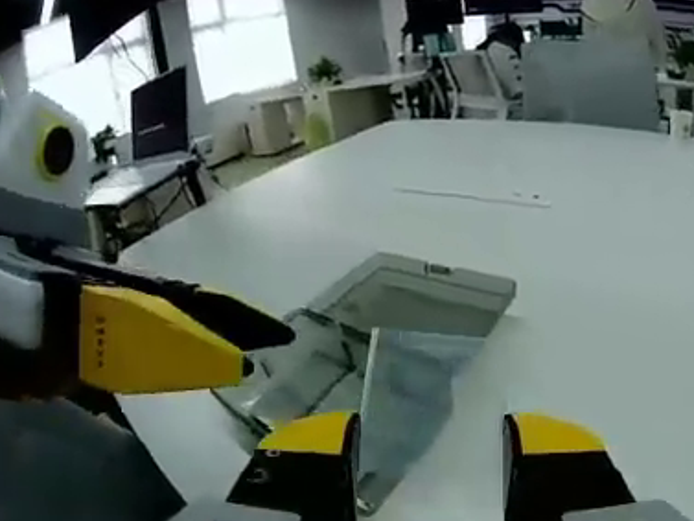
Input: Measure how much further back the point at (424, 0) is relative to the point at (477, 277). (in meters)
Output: 3.033 meters.
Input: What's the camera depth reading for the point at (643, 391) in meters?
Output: 0.222 meters.
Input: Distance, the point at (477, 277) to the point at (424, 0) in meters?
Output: 4.138 meters.
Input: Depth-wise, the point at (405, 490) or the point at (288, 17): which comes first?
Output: The point at (405, 490).
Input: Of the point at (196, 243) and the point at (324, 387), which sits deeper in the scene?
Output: The point at (196, 243).
